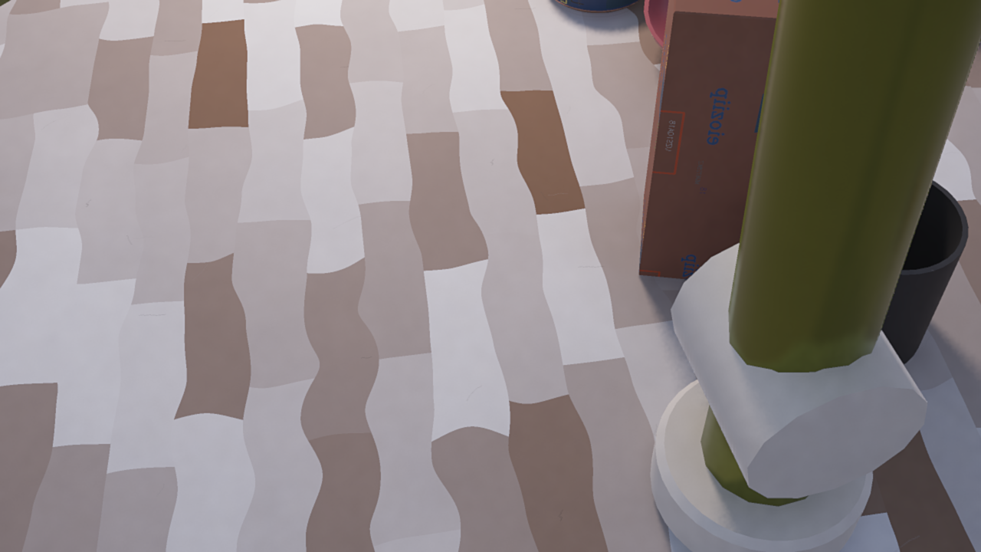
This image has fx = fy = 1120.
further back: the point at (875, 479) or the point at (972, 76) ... The point at (972, 76).
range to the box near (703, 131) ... 23 inches.
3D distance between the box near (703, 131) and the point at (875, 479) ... 8 inches.
